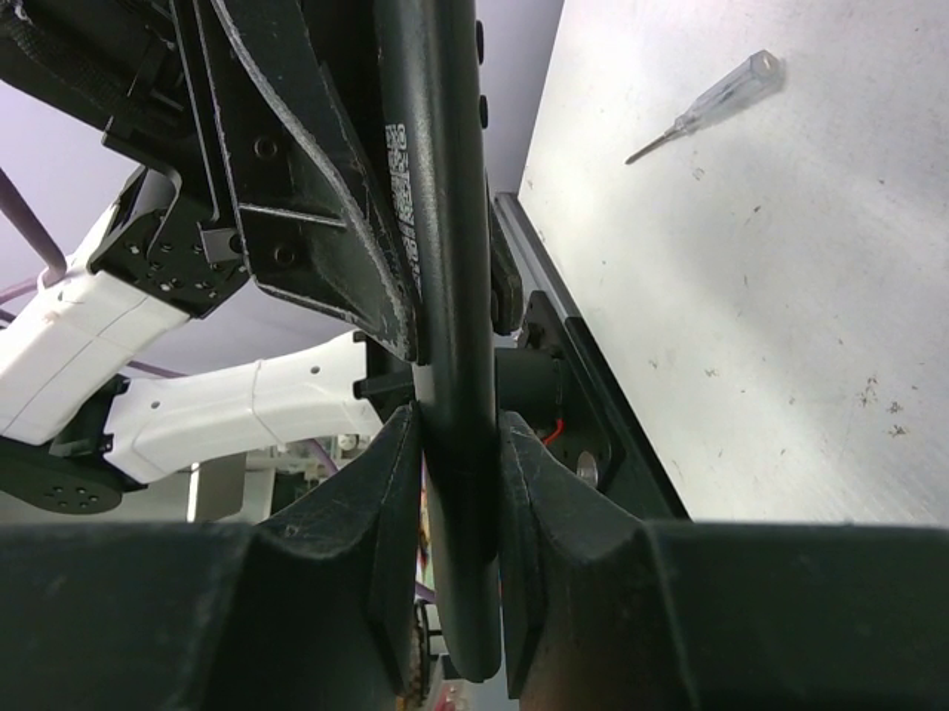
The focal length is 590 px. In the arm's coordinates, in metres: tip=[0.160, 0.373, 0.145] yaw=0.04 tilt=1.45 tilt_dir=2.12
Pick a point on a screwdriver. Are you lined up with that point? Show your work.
Screwdriver: pixel (705, 104)
Where the gripper would land, going straight down: (912, 433)
Error right in the image ≈ -0.074 m
Error up in the image ≈ 0.163 m
Image right, in the arm's axes = (cos(yaw), sin(yaw)) = (cos(0.04), sin(0.04)) = (0.999, 0.040)
Image up, in the arm's axes = (-sin(yaw), cos(yaw)) = (-0.040, 0.999)
Move = error right × image right + error up × image up = -0.074 × (0.999, 0.040) + 0.163 × (-0.040, 0.999) = (-0.080, 0.160) m
New position = tip + move = (0.160, 0.373) + (-0.080, 0.160) = (0.080, 0.533) m
Distance to move = √((-0.080)² + 0.160²) = 0.179 m
Lined up (within 0.02 m)? 0.179 ≥ 0.02, so no
